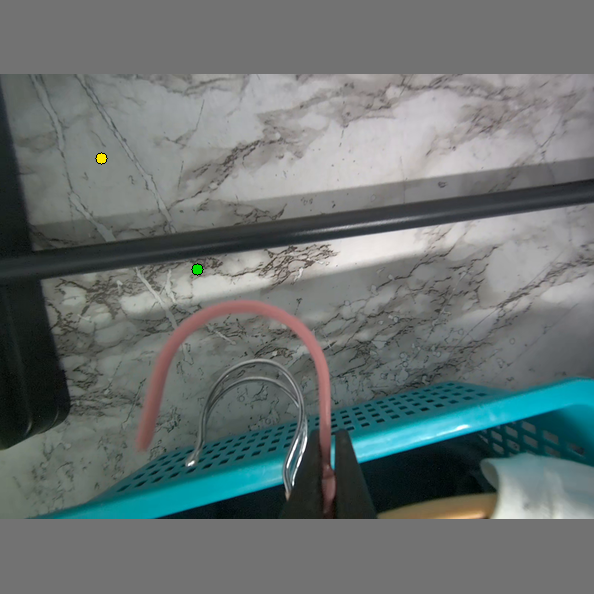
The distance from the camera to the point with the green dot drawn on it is 21.4 cm.
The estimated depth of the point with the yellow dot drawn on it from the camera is 20.9 cm.
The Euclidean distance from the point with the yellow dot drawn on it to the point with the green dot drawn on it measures 10.4 cm.
